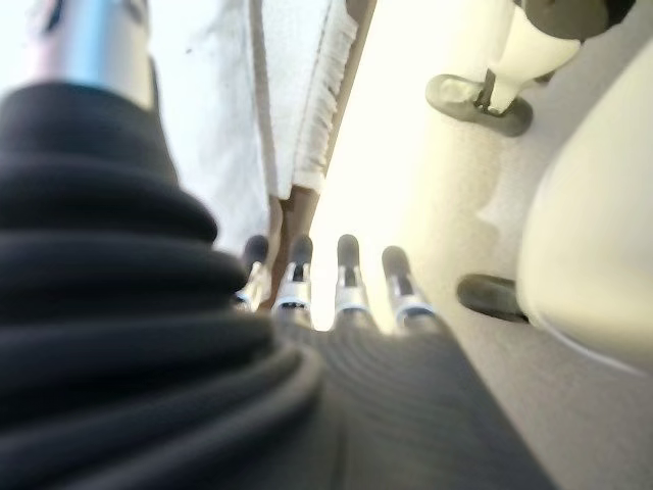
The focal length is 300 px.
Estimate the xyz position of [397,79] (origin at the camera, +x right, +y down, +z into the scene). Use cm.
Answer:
(18.4, -31.1, 56.4)

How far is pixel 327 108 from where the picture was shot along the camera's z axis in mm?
417

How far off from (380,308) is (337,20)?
437mm

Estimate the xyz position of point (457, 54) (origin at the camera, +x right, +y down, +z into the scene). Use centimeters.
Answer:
(28.3, -34.2, 54.0)

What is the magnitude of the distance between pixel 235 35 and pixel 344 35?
0.615 ft

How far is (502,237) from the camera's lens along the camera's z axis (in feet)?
1.649

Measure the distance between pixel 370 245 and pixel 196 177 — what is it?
36.0 centimetres

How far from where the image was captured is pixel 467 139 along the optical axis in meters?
0.527

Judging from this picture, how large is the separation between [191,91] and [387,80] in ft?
1.394

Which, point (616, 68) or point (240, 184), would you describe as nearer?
point (240, 184)

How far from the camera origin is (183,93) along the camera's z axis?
0.918 feet

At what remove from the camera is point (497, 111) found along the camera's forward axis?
1.680 ft

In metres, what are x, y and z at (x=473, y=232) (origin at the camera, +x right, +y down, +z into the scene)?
(0.297, -0.025, 0.515)

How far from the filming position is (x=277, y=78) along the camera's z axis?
37.1cm

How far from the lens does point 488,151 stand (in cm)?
51.7

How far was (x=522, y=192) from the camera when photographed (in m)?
0.498

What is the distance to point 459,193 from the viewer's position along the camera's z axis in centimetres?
52.5

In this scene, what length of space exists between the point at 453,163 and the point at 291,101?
0.322 metres

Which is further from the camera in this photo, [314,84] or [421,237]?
[421,237]

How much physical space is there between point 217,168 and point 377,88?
16.73 inches

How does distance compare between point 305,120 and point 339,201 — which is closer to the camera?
point 305,120
